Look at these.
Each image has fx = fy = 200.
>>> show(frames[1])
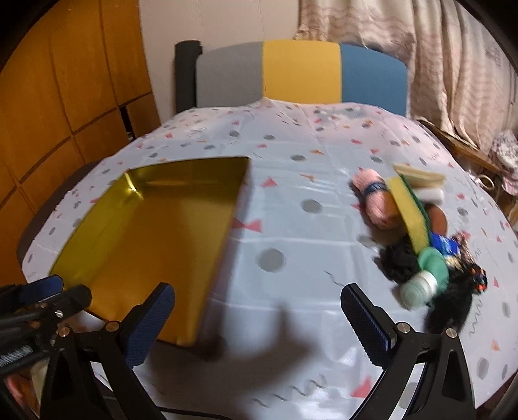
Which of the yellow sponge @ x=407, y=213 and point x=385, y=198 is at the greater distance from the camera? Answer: point x=385, y=198
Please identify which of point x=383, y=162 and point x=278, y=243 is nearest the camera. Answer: point x=278, y=243
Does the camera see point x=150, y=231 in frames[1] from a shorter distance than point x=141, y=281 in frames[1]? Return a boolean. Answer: false
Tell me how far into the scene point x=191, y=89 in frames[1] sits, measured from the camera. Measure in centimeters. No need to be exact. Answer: about 93 cm
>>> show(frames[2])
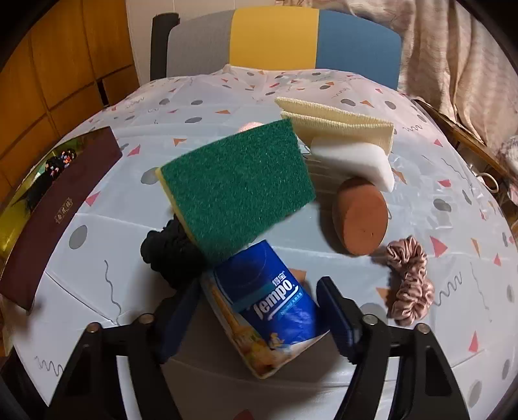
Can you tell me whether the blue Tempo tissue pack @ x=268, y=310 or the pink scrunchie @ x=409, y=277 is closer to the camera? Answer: the blue Tempo tissue pack
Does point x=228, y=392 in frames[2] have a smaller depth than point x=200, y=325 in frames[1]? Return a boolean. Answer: true
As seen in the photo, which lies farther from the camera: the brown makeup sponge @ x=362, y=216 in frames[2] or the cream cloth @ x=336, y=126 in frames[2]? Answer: the brown makeup sponge
